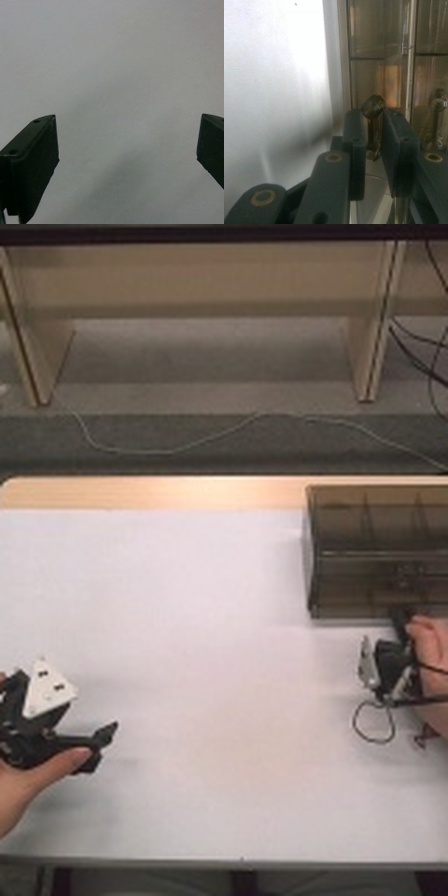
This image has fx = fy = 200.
Which of the small faceted drawer knob at column 372, row 106 and the spot at pixel column 226, row 207 is at the front, depth-wise? -> The spot at pixel column 226, row 207.
If I'm looking through this camera, how far away is the spot at pixel column 262, row 79 in centimetres? -> Around 7.3 cm.
does the spot at pixel column 245, row 49 sit further than 3.4 cm away from the lens -> Yes.
